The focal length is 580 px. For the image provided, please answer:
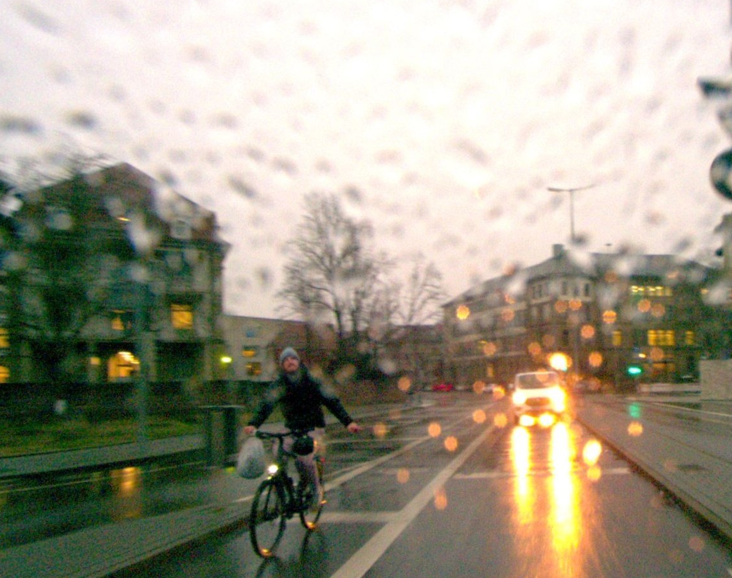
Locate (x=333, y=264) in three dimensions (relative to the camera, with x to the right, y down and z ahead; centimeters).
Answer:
(-268, -233, 6449)

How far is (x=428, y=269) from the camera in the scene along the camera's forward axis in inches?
2424

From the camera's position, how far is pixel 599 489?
25.4 ft

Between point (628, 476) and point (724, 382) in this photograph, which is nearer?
point (628, 476)

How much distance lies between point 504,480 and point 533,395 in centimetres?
1397

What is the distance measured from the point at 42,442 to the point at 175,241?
134ft

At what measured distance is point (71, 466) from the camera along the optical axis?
47.7ft

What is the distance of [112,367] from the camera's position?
5540cm

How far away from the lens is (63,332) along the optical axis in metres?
44.4

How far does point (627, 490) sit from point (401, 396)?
52843mm

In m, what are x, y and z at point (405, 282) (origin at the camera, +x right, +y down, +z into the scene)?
(4.49, -0.52, 59.71)

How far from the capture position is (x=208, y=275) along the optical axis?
184ft

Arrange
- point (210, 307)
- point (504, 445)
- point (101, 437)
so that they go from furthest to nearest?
point (210, 307)
point (101, 437)
point (504, 445)

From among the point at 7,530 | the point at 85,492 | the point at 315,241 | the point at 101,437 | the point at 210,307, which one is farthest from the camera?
the point at 315,241

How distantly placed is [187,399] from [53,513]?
3648cm

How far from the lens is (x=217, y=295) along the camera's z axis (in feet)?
193

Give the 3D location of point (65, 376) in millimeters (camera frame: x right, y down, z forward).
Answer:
(-20221, 6361, 44046)

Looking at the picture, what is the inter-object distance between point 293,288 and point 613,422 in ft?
207

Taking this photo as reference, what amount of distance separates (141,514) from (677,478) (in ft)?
25.1

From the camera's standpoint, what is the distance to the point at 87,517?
8.52 meters

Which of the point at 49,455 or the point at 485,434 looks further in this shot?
the point at 485,434

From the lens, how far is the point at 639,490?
7.45 metres

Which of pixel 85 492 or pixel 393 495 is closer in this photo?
pixel 393 495
